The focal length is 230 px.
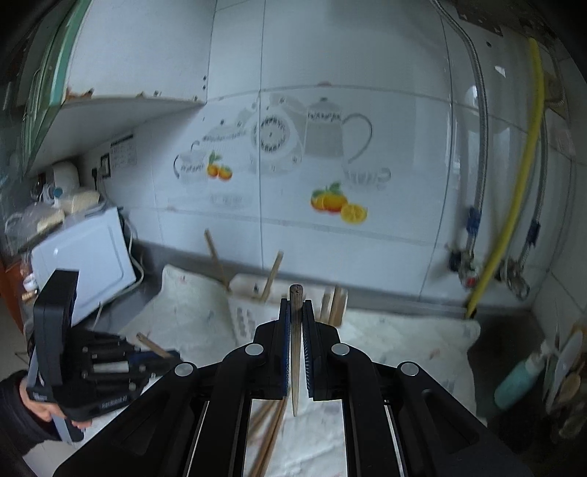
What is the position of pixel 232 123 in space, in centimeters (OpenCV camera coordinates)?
(-11.2, -23.6, 36.7)

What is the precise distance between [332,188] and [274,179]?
0.347ft

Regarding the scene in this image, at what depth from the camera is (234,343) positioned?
418 mm

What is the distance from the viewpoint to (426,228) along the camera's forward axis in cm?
33.1

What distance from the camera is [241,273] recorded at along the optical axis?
18.86 inches

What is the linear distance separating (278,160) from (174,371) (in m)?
0.37

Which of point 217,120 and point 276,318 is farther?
point 217,120

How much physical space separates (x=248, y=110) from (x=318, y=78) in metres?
0.14

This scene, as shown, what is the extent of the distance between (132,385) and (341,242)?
37.0cm

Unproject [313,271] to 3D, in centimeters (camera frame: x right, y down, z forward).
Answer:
(4.1, 4.2, 44.0)

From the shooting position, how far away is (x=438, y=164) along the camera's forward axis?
0.28 metres

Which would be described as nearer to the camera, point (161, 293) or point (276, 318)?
point (276, 318)

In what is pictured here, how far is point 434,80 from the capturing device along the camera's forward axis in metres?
0.23

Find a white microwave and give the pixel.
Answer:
(86, 264)

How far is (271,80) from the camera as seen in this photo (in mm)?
311

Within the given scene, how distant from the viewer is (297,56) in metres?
0.28

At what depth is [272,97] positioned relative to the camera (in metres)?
0.32

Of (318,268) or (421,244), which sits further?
(318,268)
